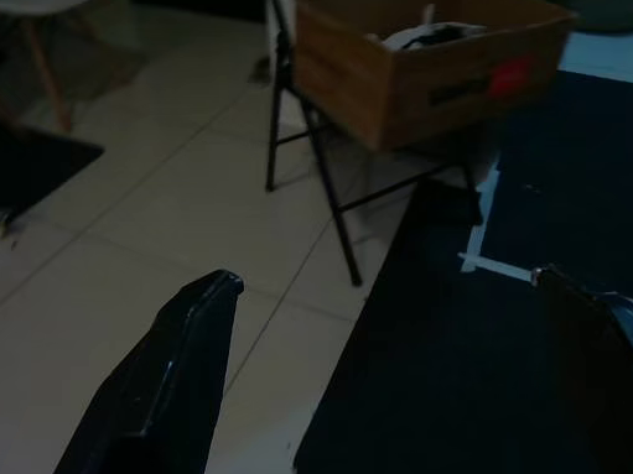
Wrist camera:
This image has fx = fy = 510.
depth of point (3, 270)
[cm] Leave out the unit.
121.9
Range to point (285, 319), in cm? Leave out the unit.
110.1
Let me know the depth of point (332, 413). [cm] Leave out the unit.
93.7
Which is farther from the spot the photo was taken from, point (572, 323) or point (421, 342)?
point (421, 342)
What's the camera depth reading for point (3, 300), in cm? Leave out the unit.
115.9
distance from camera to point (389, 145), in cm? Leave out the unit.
85.0
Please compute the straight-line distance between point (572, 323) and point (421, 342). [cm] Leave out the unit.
97.9
